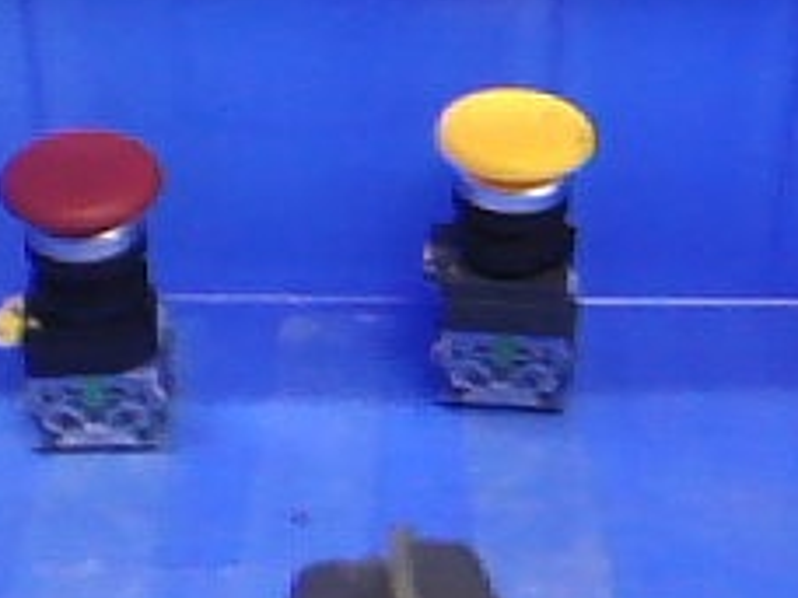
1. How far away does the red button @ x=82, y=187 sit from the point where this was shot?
Approximately 39.1 centimeters.
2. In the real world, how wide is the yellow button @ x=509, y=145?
Approximately 3.7 centimeters.
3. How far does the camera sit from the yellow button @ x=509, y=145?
Approximately 40.1 centimeters.
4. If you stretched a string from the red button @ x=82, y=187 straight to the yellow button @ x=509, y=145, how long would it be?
Approximately 9.9 centimeters.
